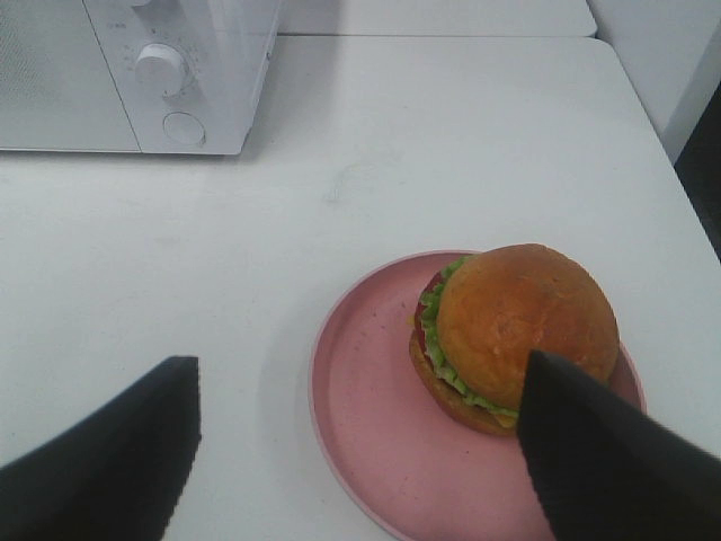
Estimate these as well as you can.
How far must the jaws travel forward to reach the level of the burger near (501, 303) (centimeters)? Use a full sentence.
The along-axis distance from the fingertips to the burger near (501, 303) works out to 17.2 centimeters.
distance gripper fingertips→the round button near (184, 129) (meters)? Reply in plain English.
Straight-line range from the fingertips to the round button near (184, 129): 0.429 meters.
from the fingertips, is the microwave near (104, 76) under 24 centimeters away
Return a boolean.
False
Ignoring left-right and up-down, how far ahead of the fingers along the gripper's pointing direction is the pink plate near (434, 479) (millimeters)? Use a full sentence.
The forward offset of the pink plate near (434, 479) from the gripper's fingertips along the tool axis is 170 millimeters.
